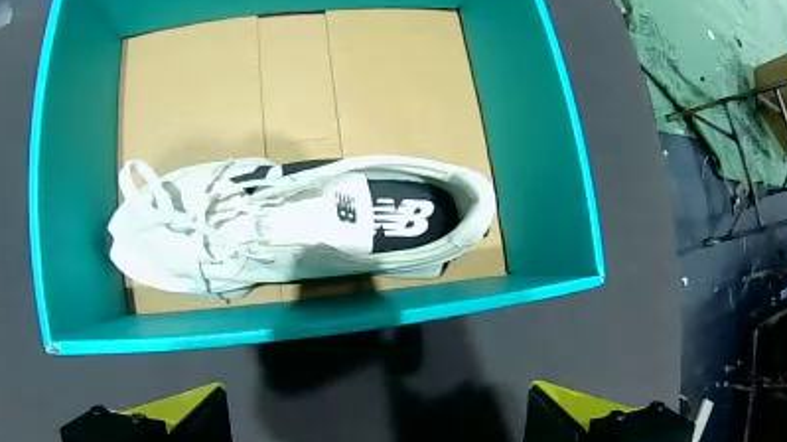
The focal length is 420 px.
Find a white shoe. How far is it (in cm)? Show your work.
Pixel: (300, 223)
Endpoints: (301, 169), (303, 282)
Size in pixels = √((303 - 301)² + (282 - 169)²) = 113 px
Physical size ≈ 7.4 cm
Distance = focal length · physical size / size in pixels = 420 · 7.4 / 113 = 27.5 cm
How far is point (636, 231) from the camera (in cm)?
43.5
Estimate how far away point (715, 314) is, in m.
1.411
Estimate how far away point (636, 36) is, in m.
1.386
